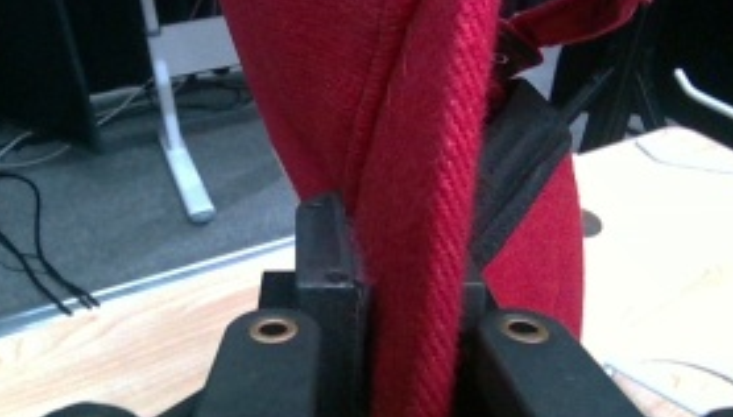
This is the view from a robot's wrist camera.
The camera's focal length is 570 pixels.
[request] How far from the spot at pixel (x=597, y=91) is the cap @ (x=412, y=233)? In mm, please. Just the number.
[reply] 1524
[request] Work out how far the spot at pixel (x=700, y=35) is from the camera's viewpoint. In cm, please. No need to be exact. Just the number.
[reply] 136
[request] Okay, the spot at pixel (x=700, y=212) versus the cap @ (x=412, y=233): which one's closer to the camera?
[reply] cap @ (x=412, y=233)
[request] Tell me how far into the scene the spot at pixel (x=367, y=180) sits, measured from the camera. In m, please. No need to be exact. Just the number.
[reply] 0.10
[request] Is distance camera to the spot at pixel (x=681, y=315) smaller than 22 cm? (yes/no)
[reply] No
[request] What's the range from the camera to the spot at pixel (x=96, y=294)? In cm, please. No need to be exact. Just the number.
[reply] 126
